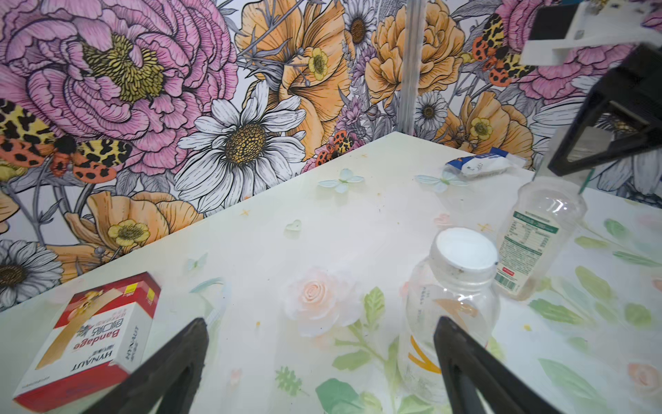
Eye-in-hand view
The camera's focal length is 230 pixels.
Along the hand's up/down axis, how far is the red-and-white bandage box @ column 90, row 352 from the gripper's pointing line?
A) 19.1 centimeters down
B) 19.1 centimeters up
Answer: A
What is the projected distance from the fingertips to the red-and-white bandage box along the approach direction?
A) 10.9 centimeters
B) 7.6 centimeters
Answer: A
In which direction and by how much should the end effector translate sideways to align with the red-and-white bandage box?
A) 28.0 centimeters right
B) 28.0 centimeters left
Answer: B
